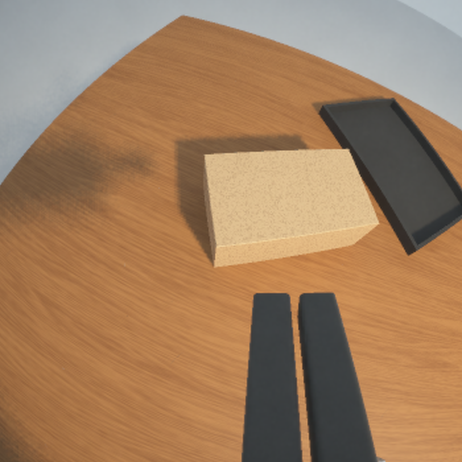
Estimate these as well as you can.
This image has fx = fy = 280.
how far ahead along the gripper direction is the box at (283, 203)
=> The box at (283, 203): 14.9 centimetres.
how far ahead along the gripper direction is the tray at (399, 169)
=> The tray at (399, 169): 29.7 centimetres.
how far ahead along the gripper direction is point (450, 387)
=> Point (450, 387): 5.8 centimetres.
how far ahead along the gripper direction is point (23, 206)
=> Point (23, 206): 14.0 centimetres.
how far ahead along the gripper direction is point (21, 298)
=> Point (21, 298): 6.4 centimetres.
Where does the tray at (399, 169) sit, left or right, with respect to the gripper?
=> Right, that's it.
